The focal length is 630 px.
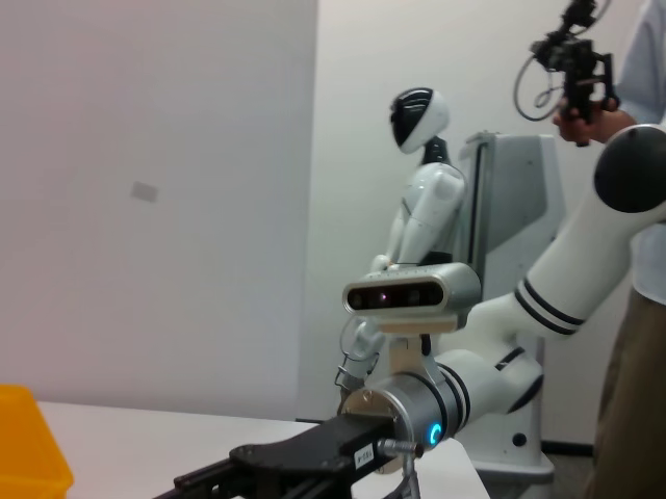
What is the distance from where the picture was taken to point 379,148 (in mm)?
2572

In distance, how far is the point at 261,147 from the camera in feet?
2.519

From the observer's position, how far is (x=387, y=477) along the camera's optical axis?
614 mm

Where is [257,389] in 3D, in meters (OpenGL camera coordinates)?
(-0.086, -0.170, -0.790)

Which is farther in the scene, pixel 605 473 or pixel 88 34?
pixel 605 473

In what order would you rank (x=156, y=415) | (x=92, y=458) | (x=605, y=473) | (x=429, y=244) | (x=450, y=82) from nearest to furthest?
(x=92, y=458)
(x=156, y=415)
(x=605, y=473)
(x=429, y=244)
(x=450, y=82)

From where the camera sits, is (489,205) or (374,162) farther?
(374,162)

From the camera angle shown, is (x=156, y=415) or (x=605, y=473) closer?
(x=156, y=415)

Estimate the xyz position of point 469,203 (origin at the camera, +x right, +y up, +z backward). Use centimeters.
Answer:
(44.4, 15.4, -196.7)

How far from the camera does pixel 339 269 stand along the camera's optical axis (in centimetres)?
261.3

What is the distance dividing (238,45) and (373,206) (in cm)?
185.2

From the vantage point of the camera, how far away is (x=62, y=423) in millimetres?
712

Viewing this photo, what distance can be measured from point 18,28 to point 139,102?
16.7 centimetres

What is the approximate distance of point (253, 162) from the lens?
2.523 ft

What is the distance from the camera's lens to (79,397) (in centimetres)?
79.4

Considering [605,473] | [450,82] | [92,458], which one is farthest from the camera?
[450,82]

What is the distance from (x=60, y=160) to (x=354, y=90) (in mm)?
1917

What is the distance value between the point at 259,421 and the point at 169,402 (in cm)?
12.5

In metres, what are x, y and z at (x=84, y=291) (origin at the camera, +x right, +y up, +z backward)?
(-0.297, -0.048, -0.784)

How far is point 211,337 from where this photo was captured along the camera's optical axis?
2.578 feet

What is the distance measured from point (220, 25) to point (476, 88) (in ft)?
6.476

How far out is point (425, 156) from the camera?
2052mm

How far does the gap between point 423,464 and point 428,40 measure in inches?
86.20
